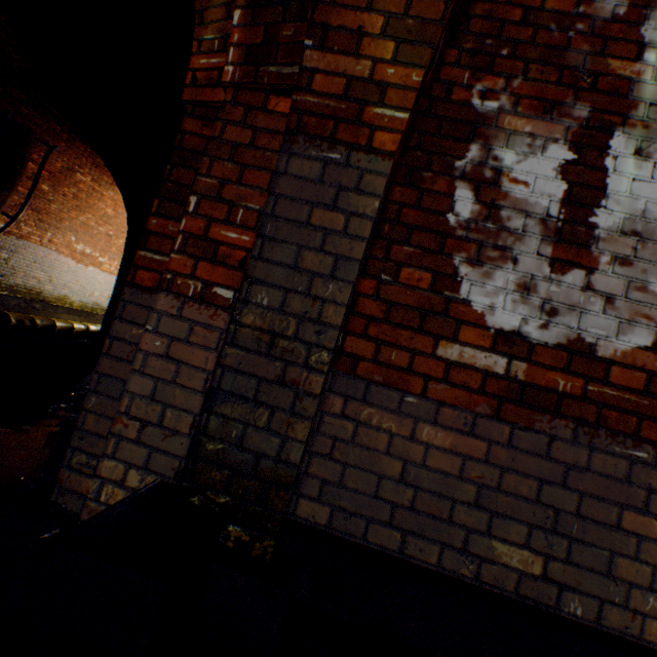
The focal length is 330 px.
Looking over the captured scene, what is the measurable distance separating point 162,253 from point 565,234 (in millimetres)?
1894

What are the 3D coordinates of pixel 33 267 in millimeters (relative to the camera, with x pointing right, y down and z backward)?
(-8893, -1840, -9898)

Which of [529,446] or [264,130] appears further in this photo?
[264,130]

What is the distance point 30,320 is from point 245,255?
7.33m

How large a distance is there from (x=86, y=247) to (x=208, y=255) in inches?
507

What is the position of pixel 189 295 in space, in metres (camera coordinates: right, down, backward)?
(-0.62, -0.15, -1.46)

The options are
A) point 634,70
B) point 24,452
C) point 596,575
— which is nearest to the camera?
point 596,575

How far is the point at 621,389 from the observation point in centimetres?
136

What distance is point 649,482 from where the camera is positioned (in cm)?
131

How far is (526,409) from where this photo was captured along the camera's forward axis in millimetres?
1382

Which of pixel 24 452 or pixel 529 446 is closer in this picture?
pixel 529 446

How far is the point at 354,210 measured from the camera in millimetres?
1330

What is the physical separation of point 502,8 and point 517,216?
1050 millimetres

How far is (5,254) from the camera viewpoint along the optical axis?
908 cm

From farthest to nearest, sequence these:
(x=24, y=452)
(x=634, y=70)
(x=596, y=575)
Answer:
(x=24, y=452)
(x=634, y=70)
(x=596, y=575)

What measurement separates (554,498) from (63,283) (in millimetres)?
13911

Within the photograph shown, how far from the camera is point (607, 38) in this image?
1.53m

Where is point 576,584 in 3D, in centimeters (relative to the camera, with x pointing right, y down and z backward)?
(98, 101, -129)

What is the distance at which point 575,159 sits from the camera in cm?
148

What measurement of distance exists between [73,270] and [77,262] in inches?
12.3

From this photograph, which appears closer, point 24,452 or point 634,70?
point 634,70

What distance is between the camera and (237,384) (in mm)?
1309

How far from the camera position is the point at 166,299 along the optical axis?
4.81 feet
